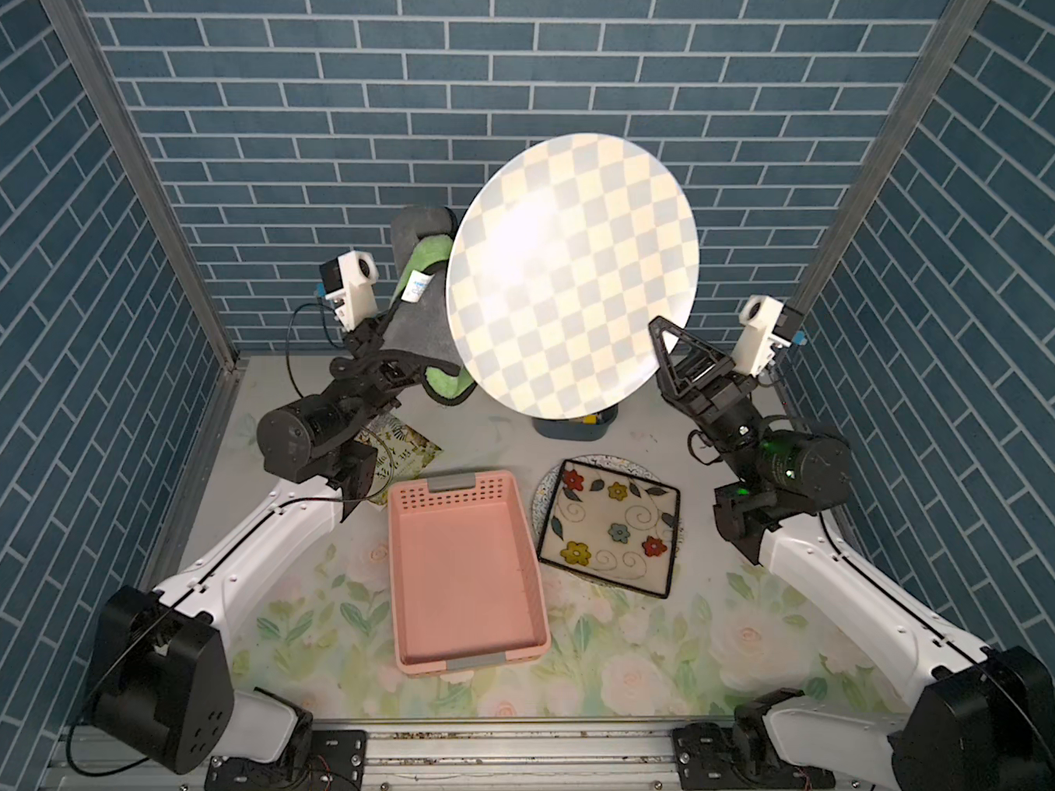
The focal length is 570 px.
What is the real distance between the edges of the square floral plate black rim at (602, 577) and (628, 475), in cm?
18.9
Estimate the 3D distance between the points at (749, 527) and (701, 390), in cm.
15.2
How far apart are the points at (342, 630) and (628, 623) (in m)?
0.434
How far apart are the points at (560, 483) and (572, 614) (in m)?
0.222
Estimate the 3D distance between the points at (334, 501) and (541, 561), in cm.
45.5
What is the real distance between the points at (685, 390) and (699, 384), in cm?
1.6
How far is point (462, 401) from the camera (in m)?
0.550
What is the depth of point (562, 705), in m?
0.804
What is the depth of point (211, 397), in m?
1.212
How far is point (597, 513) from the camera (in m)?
0.982
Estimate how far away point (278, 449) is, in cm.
50.6
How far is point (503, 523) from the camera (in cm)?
98.0
